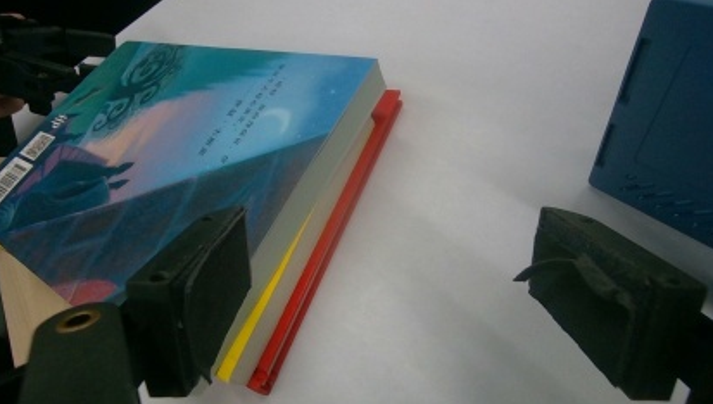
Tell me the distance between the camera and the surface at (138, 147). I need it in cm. 21.6cm
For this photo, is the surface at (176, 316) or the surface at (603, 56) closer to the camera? the surface at (176, 316)
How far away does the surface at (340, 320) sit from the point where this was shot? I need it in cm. 17.0cm
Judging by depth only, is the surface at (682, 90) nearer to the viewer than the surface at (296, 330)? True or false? true
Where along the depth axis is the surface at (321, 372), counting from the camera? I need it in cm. 16.1cm
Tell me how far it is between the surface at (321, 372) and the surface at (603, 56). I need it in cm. 21.8cm
